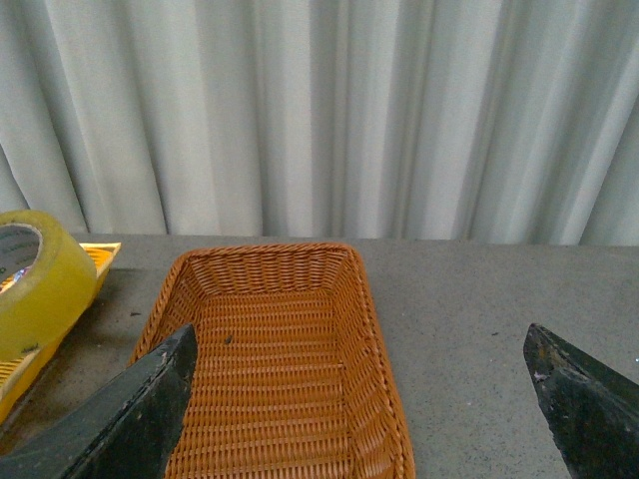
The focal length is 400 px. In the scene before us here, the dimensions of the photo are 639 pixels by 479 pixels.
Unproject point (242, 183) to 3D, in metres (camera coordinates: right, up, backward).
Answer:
(-0.129, 0.102, -0.661)

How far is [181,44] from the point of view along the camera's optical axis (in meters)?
0.55

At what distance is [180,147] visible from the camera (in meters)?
0.63

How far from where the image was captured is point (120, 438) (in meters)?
0.07

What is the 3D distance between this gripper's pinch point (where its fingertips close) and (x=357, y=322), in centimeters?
34.6

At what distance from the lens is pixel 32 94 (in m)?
0.58

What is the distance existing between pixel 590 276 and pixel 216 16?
26.13 inches

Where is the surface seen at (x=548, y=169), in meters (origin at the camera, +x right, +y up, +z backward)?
(0.369, 0.122, -0.638)

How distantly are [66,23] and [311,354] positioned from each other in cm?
53.1

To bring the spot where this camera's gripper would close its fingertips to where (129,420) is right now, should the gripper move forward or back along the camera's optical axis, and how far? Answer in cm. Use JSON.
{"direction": "back", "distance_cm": 3.0}

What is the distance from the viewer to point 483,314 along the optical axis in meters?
0.53

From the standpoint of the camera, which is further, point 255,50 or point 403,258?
point 403,258

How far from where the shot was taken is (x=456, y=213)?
680 millimetres

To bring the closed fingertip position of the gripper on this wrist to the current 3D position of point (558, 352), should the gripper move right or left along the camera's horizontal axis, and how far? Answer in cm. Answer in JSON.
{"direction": "right", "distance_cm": 4.4}

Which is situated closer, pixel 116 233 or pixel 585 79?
pixel 585 79

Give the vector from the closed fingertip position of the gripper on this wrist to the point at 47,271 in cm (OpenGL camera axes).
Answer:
(-21.0, 0.2, -19.1)

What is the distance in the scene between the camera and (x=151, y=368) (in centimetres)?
7.9

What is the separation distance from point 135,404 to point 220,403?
1.149ft

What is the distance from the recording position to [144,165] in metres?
0.65

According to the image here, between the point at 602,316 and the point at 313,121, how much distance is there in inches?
19.17

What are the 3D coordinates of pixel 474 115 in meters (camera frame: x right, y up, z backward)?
(0.231, 0.193, -0.590)

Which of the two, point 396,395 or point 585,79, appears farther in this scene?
point 585,79

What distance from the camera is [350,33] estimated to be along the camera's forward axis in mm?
571

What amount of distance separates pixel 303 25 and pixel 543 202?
48.7 centimetres

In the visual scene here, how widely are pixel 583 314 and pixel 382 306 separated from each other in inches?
10.57

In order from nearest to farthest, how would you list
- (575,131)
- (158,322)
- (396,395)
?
(396,395)
(158,322)
(575,131)

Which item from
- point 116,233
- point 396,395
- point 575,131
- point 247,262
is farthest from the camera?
point 116,233
